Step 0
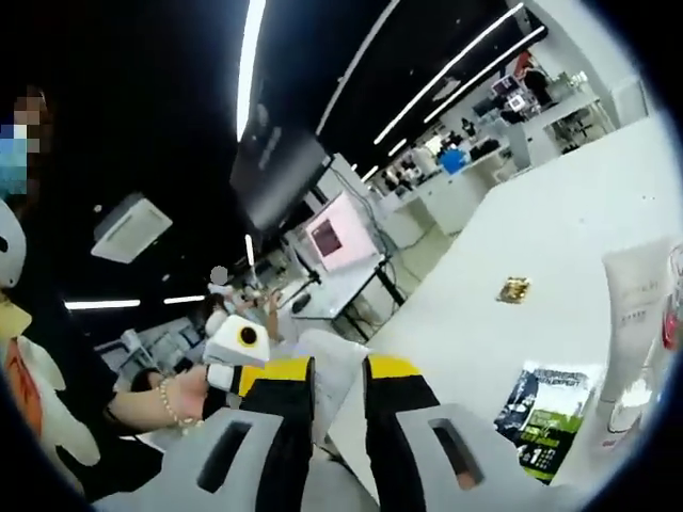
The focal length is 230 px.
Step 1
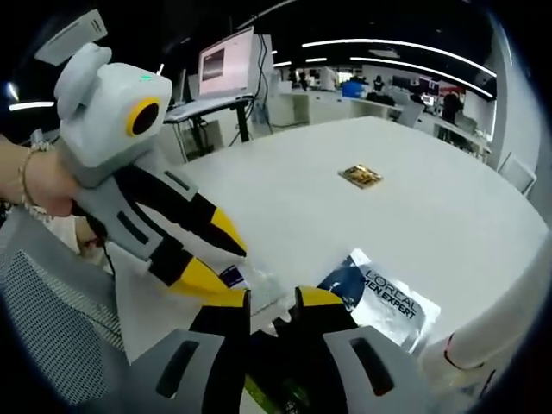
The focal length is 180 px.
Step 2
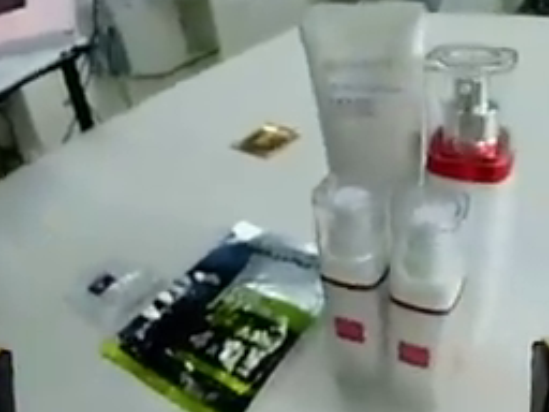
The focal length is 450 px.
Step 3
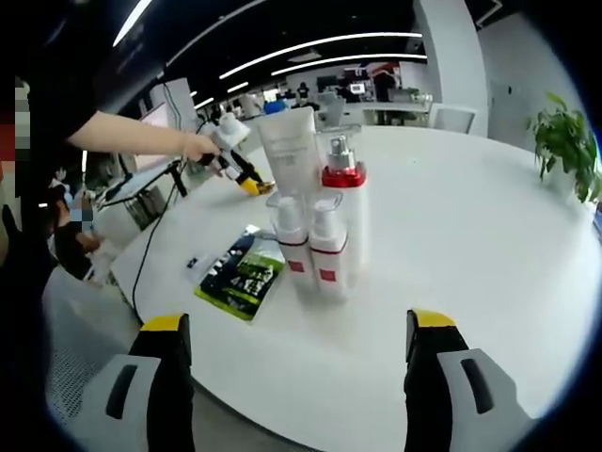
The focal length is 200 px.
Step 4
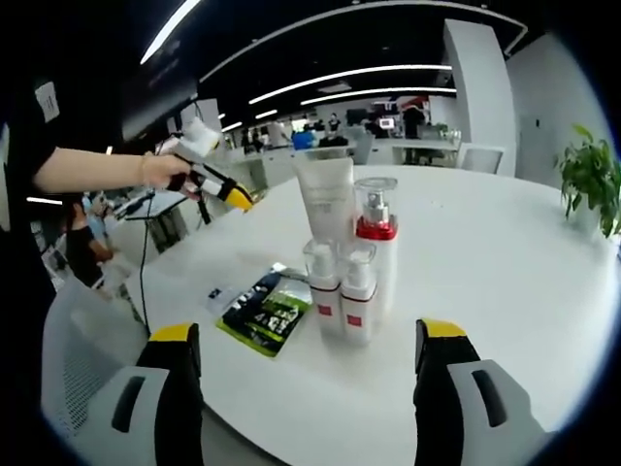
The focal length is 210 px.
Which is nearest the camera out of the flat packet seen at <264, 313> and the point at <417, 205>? The flat packet seen at <264, 313> is closest.
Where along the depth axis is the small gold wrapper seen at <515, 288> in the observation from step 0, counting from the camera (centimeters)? Maybe 32.8 centimetres.
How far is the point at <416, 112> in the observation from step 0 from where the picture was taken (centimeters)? Somewhere near 435.1 centimetres.
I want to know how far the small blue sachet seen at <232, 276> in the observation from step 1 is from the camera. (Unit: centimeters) It's 16.4 centimetres away.
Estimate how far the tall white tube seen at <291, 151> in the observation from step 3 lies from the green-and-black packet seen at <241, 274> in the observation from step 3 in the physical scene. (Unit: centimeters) About 18.2 centimetres apart.
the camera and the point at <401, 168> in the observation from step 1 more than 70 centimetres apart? no
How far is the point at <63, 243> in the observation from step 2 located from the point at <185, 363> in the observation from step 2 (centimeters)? The distance is about 21.9 centimetres.
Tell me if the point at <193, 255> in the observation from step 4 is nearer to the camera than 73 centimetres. yes
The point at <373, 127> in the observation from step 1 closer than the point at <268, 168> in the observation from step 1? no
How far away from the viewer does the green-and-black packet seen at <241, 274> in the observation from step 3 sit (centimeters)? It's about 27.0 centimetres away.
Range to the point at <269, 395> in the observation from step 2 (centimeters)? That's 24.3 centimetres.
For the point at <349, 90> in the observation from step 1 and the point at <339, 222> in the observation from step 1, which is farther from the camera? The farther one is the point at <349, 90> in the observation from step 1.
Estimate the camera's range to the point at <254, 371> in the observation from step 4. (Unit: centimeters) Approximately 19.3 centimetres.
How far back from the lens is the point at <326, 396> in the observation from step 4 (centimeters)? Somewhere near 15.6 centimetres.
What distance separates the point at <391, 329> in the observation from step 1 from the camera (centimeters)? 10.0 centimetres from the camera.
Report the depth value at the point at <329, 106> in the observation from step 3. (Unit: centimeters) 200.4 centimetres.
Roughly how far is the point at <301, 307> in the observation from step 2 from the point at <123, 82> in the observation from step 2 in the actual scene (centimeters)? 371.5 centimetres or so.
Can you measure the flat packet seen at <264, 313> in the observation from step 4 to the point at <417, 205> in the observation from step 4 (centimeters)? The distance is about 47.8 centimetres.
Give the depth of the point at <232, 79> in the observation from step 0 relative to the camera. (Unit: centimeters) It's about 146.9 centimetres away.
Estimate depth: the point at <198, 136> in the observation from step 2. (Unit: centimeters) Maybe 58.8 centimetres.
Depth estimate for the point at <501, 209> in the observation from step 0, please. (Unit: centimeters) About 65.1 centimetres from the camera.
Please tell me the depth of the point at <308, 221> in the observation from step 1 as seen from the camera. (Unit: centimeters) It's roughly 22.0 centimetres from the lens.
